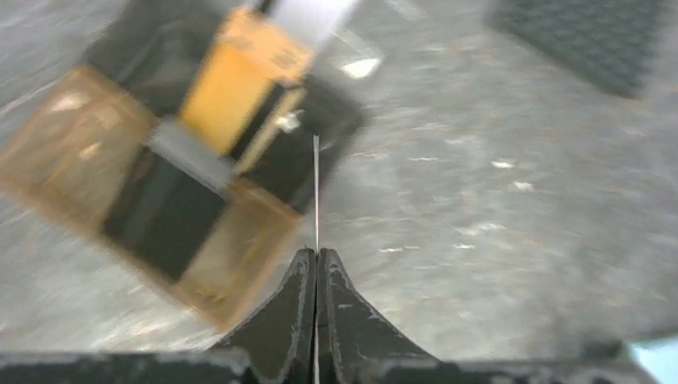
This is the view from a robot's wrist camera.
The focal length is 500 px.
Depth estimate for the spot at pixel (663, 94), please. A rough figure will do. Answer: around 18in
Work out how much farther the spot at pixel (371, 132) lies from the camera than the spot at pixel (77, 349) does. A rough figure will do. Answer: around 3in
Who is nearer to the camera, the spot at pixel (83, 319) or the spot at pixel (412, 83)? Answer: the spot at pixel (83, 319)
Quick one: depth of the spot at pixel (89, 6)? A rough figure will do. Answer: around 14in
Compute the depth of the spot at pixel (393, 113) in camera coordinates. A rough figure will do. Answer: around 16in
